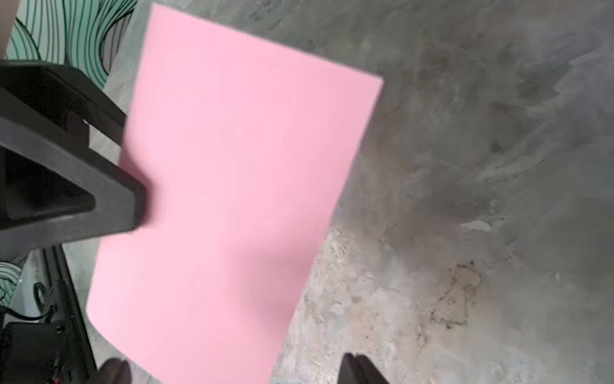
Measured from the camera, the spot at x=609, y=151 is 16.2 centimeters away.
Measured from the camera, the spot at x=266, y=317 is 12.9 centimeters away.
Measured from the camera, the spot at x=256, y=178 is 12.0 centimeters away.
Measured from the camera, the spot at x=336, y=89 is 10.9 centimeters away.
